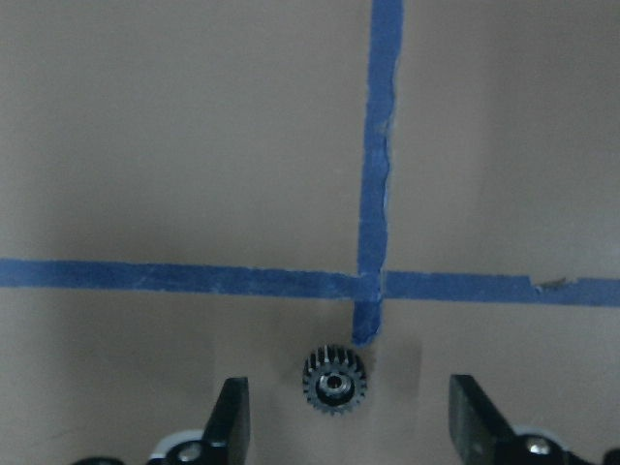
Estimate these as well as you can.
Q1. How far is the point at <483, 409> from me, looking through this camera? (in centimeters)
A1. About 12.6 cm.

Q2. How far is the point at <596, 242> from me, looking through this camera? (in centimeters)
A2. About 15.2 cm.

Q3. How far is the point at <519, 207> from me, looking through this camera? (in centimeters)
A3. About 15.0 cm.

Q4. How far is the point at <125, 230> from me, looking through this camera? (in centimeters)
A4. About 15.2 cm.

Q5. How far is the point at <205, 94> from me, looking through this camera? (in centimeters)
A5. About 14.4 cm.

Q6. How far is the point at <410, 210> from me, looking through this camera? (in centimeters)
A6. About 15.0 cm.

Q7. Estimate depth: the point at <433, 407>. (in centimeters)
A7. About 16.4 cm.

